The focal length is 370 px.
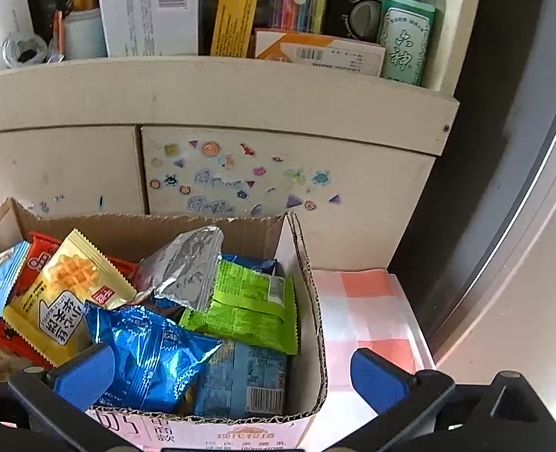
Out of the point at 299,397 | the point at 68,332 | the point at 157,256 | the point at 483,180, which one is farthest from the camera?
the point at 483,180

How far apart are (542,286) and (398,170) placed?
0.605 feet

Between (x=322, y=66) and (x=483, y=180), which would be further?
(x=483, y=180)

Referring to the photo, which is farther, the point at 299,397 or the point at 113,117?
the point at 113,117

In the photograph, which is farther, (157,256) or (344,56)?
(344,56)

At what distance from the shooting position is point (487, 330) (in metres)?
0.33

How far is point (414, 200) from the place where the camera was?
348mm

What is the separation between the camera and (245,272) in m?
0.27

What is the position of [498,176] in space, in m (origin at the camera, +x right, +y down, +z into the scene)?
(0.228, -0.055, 0.332)

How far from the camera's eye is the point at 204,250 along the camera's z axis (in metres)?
0.24

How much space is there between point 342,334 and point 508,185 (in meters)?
0.22

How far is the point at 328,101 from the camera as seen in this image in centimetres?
28.3

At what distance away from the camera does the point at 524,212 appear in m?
0.29

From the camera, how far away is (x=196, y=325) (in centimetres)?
23.0

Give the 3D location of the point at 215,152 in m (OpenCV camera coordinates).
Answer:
(-0.051, -0.062, 0.305)

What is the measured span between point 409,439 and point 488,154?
1.196 ft

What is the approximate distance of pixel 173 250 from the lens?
0.24m

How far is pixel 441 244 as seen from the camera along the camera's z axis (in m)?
0.43

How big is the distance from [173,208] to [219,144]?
0.265 feet

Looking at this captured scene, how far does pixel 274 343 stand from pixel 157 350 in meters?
0.08

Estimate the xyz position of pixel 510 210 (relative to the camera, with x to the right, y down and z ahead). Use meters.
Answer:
(0.230, -0.021, 0.312)

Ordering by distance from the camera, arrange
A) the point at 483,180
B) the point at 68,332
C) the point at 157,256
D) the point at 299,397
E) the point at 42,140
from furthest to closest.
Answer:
the point at 483,180
the point at 42,140
the point at 157,256
the point at 299,397
the point at 68,332

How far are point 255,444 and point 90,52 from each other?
0.33 m
